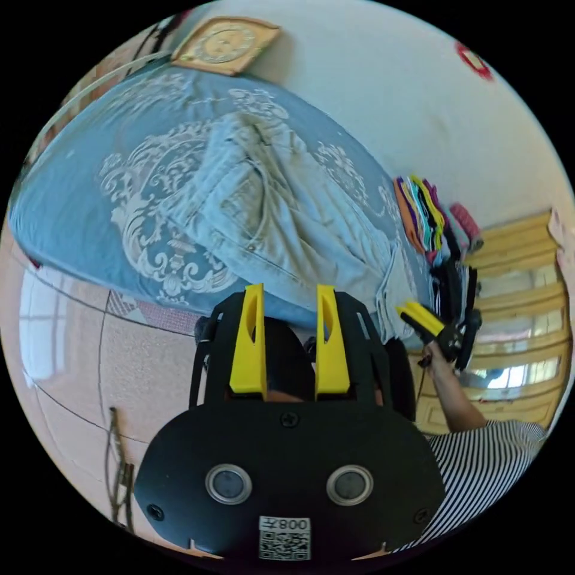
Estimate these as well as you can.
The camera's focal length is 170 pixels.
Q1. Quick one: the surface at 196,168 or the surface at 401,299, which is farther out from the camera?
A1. the surface at 401,299

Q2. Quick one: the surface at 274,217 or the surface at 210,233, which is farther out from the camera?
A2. the surface at 274,217

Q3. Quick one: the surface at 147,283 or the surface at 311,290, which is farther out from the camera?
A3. the surface at 311,290

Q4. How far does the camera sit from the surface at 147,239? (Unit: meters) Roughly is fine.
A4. about 0.22m

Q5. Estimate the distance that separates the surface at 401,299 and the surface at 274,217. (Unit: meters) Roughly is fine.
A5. about 0.67m

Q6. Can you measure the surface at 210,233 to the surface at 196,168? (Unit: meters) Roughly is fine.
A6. about 0.19m

